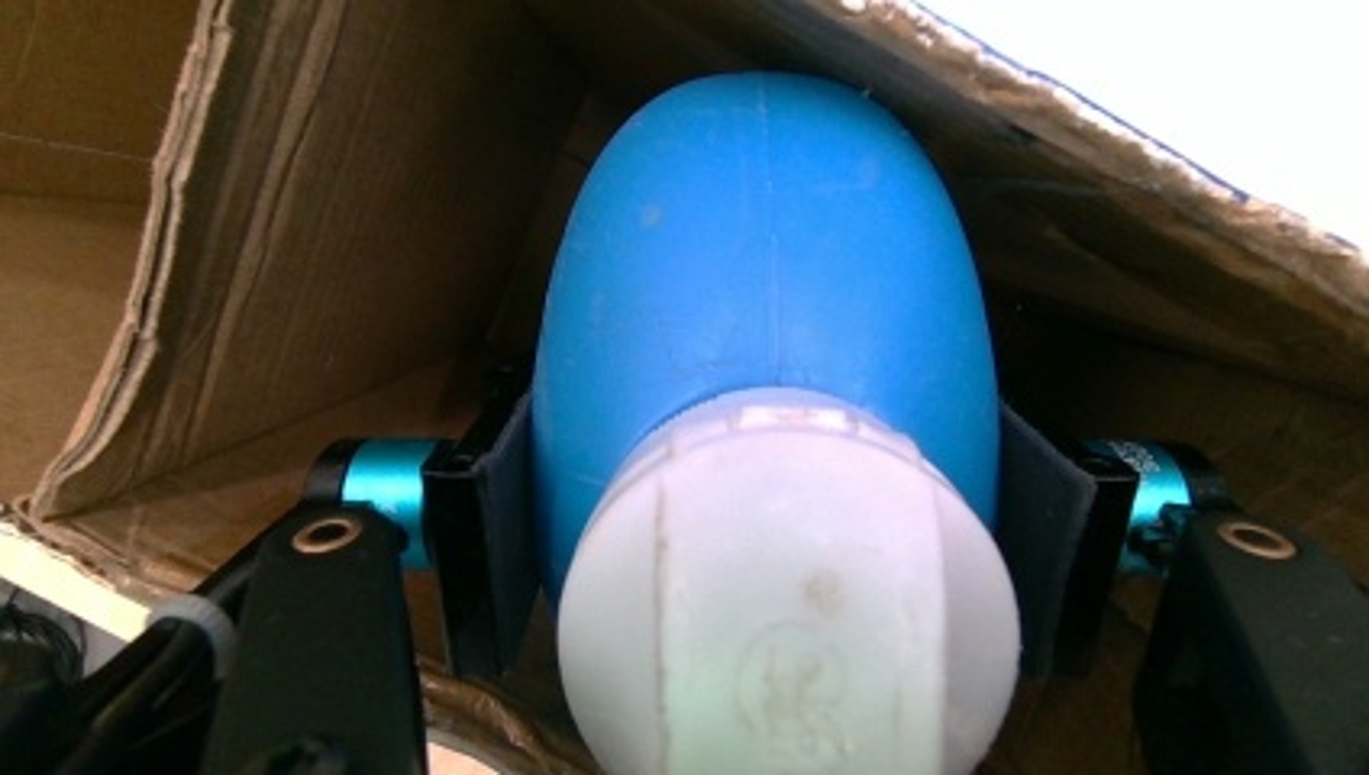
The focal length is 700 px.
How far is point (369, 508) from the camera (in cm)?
7.3
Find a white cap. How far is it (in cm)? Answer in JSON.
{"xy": [786, 637], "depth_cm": 5.2}
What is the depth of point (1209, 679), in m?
0.061
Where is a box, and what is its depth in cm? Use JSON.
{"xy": [292, 172], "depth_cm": 9.8}
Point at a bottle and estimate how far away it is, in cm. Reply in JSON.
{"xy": [776, 582], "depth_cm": 5.3}
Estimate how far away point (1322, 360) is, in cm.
8.9
